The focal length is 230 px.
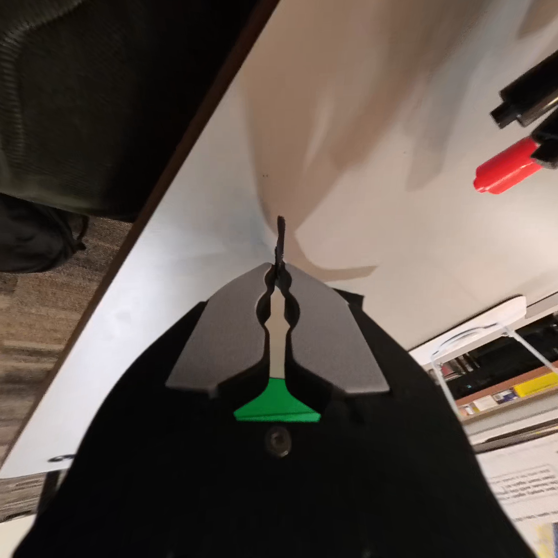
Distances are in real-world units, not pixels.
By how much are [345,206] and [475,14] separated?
0.085 m

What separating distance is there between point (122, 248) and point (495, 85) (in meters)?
0.213

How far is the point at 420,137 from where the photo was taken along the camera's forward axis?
122mm

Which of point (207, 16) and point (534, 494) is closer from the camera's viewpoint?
point (207, 16)

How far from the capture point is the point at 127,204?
175mm

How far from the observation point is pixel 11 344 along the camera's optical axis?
113.7cm

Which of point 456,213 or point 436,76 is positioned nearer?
point 436,76

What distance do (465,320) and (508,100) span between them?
39.5cm

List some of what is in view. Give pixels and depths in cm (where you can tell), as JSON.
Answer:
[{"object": "white tabletop", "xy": [392, 241], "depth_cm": 18.1}, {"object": "black cap", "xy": [525, 105], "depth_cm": 8.9}, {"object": "red cap", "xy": [507, 169], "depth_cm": 10.8}, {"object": "white wire rack", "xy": [471, 341]}]

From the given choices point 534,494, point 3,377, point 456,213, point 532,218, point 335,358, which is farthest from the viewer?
point 3,377

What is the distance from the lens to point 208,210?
0.121 metres

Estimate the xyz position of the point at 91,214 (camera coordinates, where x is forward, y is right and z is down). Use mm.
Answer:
(184, -148, -50)

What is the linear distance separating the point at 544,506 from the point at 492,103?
482 millimetres

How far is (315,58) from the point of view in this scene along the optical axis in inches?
3.44

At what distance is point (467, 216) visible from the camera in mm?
182

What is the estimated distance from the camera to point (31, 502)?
116.15 inches

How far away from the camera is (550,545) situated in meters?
0.300

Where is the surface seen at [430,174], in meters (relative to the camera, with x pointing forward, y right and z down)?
(0.142, 0.092, -0.064)
